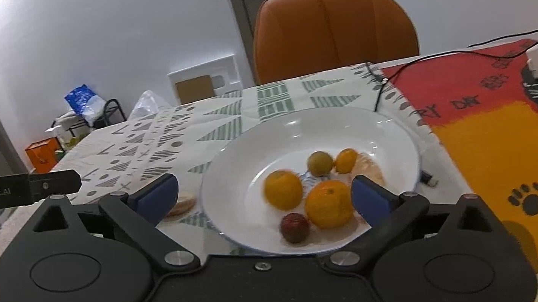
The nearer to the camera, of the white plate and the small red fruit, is the small red fruit.
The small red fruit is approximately 24 millimetres in width.
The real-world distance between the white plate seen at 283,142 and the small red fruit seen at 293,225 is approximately 133 millimetres.
